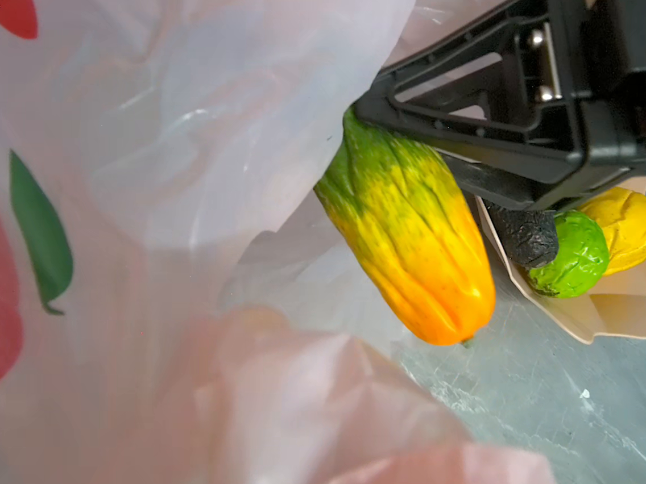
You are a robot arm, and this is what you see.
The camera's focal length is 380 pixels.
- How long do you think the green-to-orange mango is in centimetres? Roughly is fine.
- 8 cm
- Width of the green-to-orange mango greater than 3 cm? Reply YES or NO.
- YES
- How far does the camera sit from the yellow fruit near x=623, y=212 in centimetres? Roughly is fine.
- 33 cm
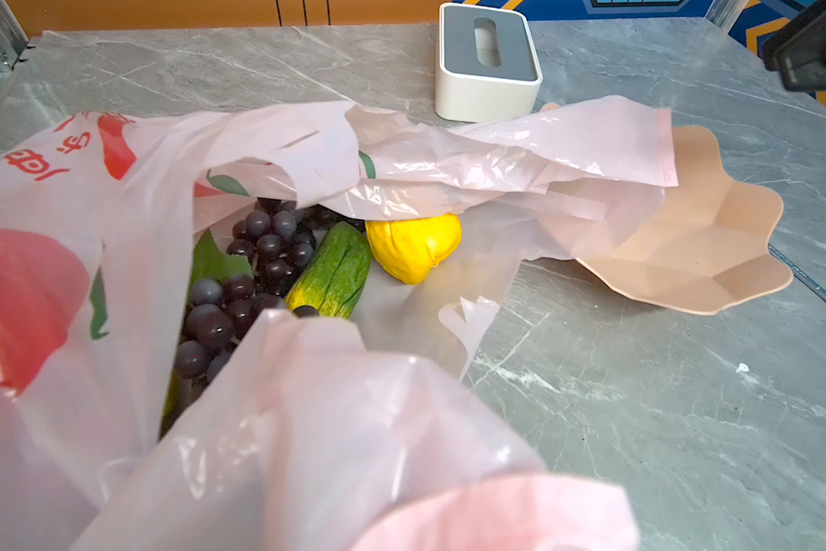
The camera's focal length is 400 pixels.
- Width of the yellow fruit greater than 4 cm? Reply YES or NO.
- YES
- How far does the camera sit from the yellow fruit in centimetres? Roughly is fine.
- 28 cm
